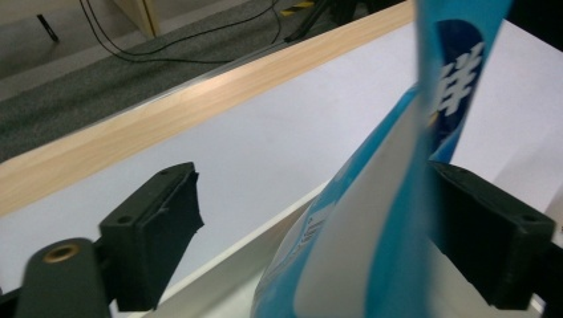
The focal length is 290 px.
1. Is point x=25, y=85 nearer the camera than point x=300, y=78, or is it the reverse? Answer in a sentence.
When point x=25, y=85 and point x=300, y=78 are compared by distance to the camera, the closer is point x=300, y=78.
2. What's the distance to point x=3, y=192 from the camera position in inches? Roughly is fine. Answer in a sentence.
Relative to the camera, point x=3, y=192 sits at a depth of 11 inches.
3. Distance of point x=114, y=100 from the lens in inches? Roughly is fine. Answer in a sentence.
In camera coordinates, point x=114, y=100 has a depth of 46 inches.
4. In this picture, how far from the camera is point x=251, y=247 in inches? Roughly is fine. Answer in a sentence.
In camera coordinates, point x=251, y=247 has a depth of 8 inches.
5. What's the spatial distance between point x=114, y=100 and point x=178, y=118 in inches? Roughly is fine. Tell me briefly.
Straight-line distance, point x=114, y=100 to point x=178, y=118: 40 inches.
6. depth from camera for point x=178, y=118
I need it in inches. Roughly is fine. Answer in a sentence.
In this image, the depth of point x=178, y=118 is roughly 14 inches.
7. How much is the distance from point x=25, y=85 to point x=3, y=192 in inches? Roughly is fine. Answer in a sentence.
The direct distance between point x=25, y=85 and point x=3, y=192 works out to 48 inches.
